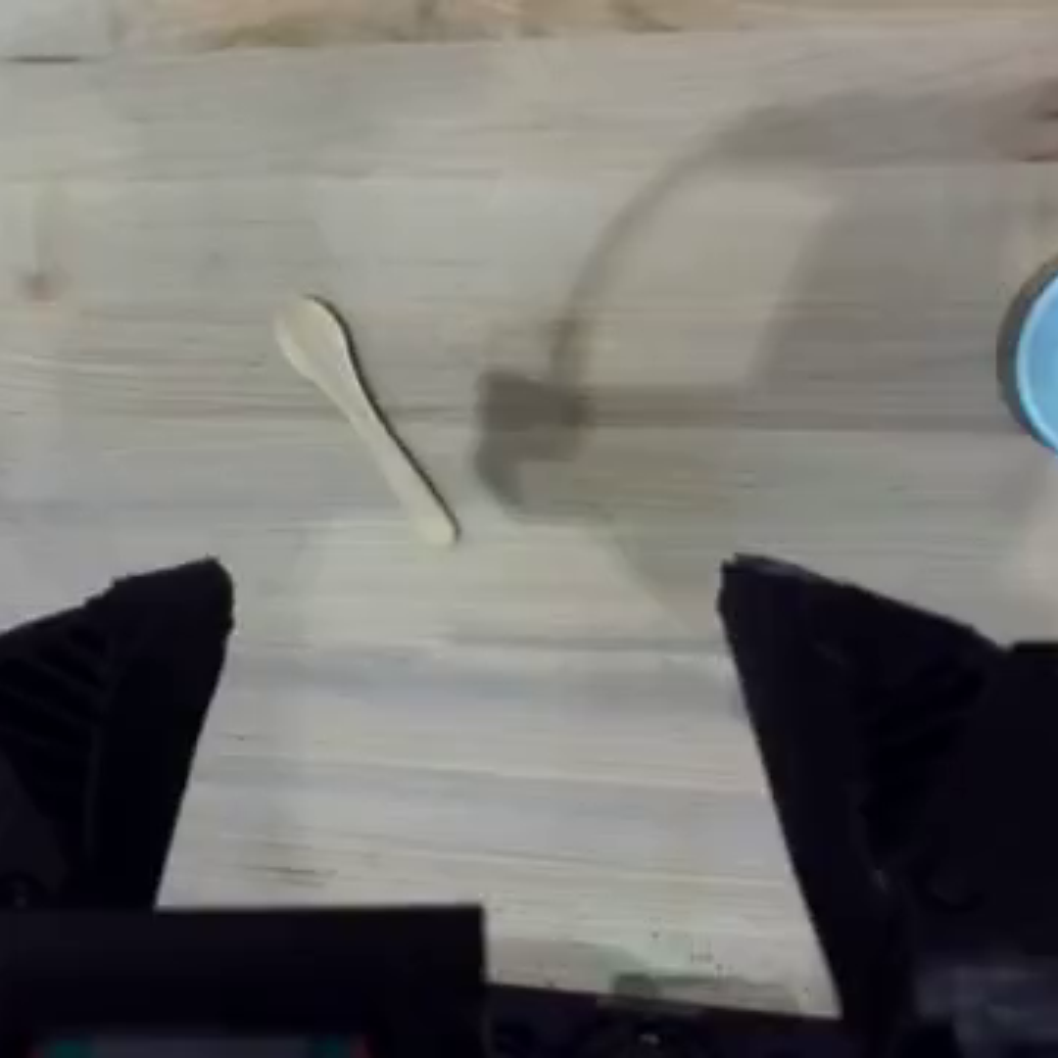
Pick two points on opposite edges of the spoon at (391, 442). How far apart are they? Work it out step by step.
Actual size ~ 10.8 cm
Endpoints: (288, 305), (457, 530)
Apparent size = sqrt((457 - 288)**2 + (530 - 305)**2) = 281 px
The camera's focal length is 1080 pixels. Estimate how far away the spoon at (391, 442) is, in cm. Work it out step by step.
Distance = focal length * actual size / apparent size = 1080 * 10.8 / 281 = 41.5 cm
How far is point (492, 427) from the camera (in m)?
0.411
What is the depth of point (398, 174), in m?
0.395
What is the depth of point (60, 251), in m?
0.424
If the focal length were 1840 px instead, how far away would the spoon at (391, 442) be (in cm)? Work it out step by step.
Distance = focal length * actual size / apparent size = 1840 * 10.8 / 281 = 70.7 cm
